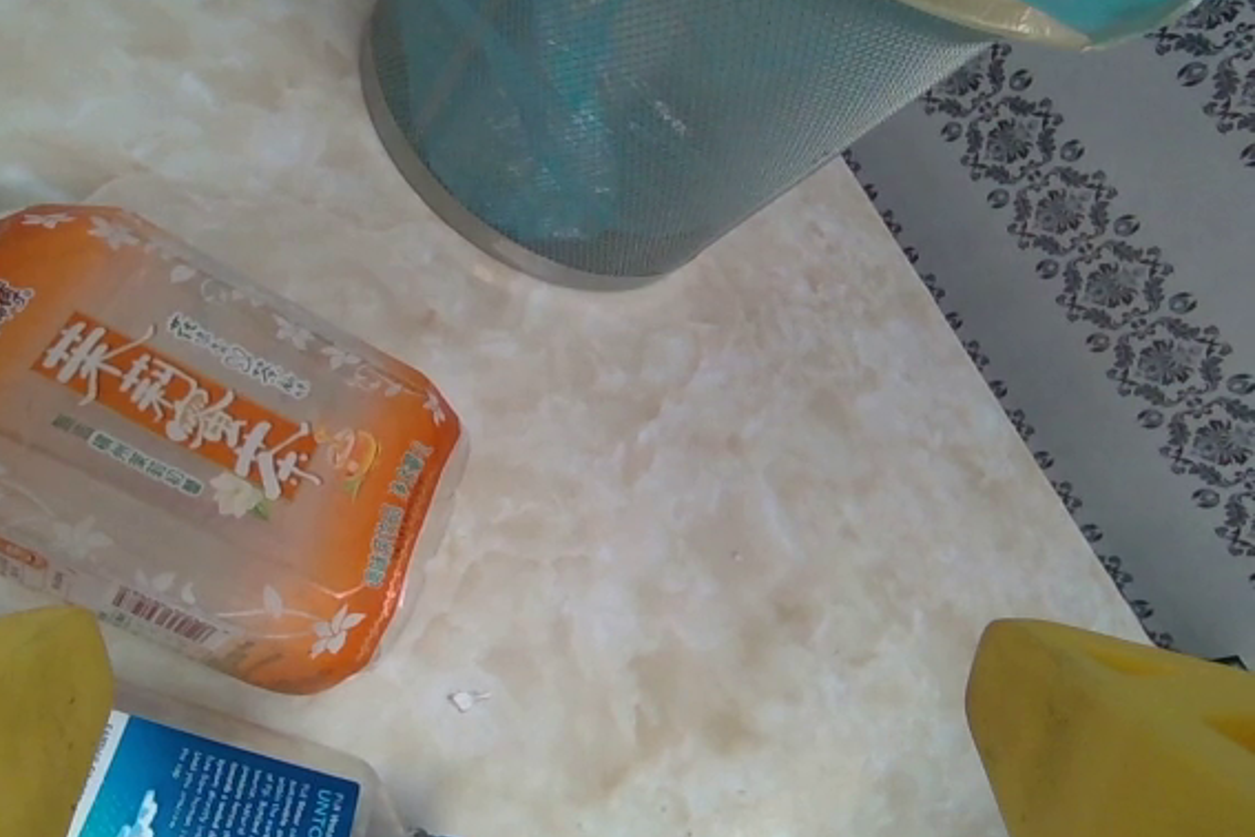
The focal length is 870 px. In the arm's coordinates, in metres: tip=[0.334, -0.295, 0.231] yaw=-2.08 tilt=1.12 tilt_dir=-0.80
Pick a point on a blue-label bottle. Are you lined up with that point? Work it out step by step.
Blue-label bottle: at (226, 800)
Going straight down, the gripper lands at: (202, 797)
Offset right in the picture: about 0.006 m
Offset up in the picture: about 0.000 m
Picture right, in the arm's axes = (cos(yaw), sin(yaw)) = (cos(-2.08), sin(-2.08)) = (-0.487, -0.873)
Picture up, in the arm's axes = (-sin(yaw), cos(yaw)) = (0.873, -0.487)
Move = offset right * picture right + offset up * picture up = 0.006 * (-0.487, -0.873) + 0.000 * (0.873, -0.487) = (-0.003, -0.005) m
Goal = tip + move = (0.334, -0.295) + (-0.003, -0.005) = (0.331, -0.300) m
Length of the move = sqrt((-0.003)^2 + (-0.005)^2) = 0.006 m
Lined up (within 0.02 m)? 0.006 < 0.02, so yes
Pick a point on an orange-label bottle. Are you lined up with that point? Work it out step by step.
Orange-label bottle: at (171, 446)
Going straight down, the gripper lands at: (202, 797)
Offset right in the picture: about -0.029 m
Offset up in the picture: about 0.077 m
Picture right, in the arm's axes = (cos(yaw), sin(yaw)) = (cos(-2.08), sin(-2.08)) = (-0.487, -0.873)
Picture up, in the arm's axes = (-sin(yaw), cos(yaw)) = (0.873, -0.487)
Move = offset right * picture right + offset up * picture up = -0.029 * (-0.487, -0.873) + 0.077 * (0.873, -0.487) = (0.081, -0.012) m
Goal = tip + move = (0.334, -0.295) + (0.081, -0.012) = (0.415, -0.307) m
Length of the move = sqrt(0.081^2 + (-0.012)^2) = 0.082 m
Lined up (within 0.02 m)? 0.082 >= 0.02, so no
